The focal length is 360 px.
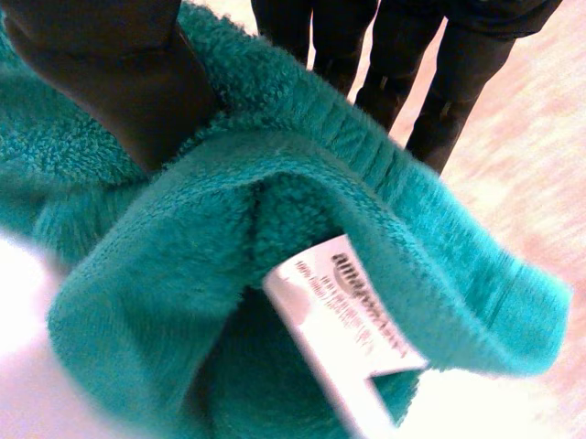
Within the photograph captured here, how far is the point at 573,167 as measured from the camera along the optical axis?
0.431 metres

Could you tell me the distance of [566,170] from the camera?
17.11 inches

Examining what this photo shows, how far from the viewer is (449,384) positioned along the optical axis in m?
0.392

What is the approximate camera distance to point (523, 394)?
1.500ft

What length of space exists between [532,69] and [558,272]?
25.5 cm

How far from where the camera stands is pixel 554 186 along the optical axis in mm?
440

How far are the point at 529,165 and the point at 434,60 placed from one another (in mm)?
192

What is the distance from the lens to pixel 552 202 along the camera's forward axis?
442mm

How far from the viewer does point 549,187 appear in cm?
44.3

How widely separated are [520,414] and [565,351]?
101 millimetres

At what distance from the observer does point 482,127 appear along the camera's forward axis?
477mm

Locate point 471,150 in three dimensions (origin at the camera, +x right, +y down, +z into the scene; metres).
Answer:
(0.245, -0.090, 0.485)

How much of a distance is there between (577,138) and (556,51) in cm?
11.0

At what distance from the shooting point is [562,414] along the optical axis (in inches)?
17.25

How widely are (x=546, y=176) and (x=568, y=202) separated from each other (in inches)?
1.54

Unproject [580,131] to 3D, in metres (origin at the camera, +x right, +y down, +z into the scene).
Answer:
(0.348, -0.102, 0.428)

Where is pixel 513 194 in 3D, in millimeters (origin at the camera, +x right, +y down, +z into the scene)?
(288, -29, 461)

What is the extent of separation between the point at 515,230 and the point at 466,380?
0.197 meters
